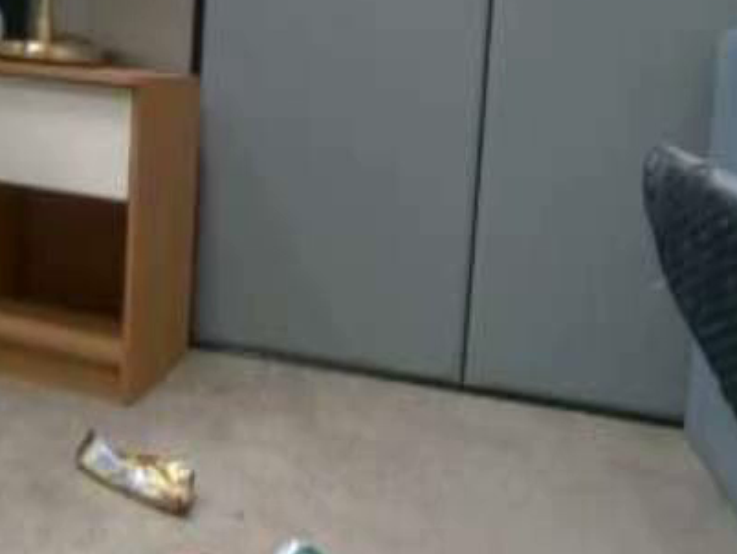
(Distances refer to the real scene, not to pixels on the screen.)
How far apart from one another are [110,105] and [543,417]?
881 mm

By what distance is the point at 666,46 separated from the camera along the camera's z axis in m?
1.68

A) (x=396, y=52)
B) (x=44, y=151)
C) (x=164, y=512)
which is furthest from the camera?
(x=396, y=52)

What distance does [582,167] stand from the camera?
5.627ft

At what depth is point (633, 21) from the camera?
167.0 cm

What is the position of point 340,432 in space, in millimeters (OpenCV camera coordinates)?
(-53, 191, 1517)

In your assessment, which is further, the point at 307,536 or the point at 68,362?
the point at 68,362

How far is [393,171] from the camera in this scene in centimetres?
172.9

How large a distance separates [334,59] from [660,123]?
58.3cm

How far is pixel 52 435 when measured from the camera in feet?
4.34

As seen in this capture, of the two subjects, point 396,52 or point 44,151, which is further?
point 396,52

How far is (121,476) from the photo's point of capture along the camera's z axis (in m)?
1.20

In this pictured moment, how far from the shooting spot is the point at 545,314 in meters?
1.76

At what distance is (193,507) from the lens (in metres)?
1.20

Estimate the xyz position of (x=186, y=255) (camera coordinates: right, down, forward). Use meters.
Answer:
(-0.346, -0.028, 1.667)

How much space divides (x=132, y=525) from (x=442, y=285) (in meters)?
0.80

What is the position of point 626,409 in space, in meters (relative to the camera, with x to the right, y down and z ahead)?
(0.460, 0.180, 1.778)

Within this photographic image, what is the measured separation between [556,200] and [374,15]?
41.8 centimetres

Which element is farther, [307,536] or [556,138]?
[556,138]

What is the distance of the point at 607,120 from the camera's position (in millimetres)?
1699

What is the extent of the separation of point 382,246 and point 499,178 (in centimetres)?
23.5

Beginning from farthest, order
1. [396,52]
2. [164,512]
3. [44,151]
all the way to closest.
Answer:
[396,52]
[44,151]
[164,512]

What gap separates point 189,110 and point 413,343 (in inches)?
21.49
